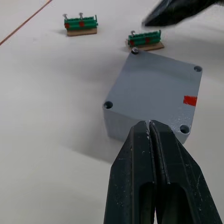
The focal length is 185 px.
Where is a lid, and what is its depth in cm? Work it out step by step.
Location: (160, 91)
Edges: (118, 76), (195, 104)
Size in pixels = sqrt((195 - 118)^2 + (104 - 76)^2) = 82 px
True size ≈ 6.8 cm
Distance = focal length * true size / size in pixels = 185 * 6.8 / 82 = 15.3 cm
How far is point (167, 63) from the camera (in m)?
0.17
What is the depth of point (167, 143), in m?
0.07
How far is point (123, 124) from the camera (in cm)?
14.8
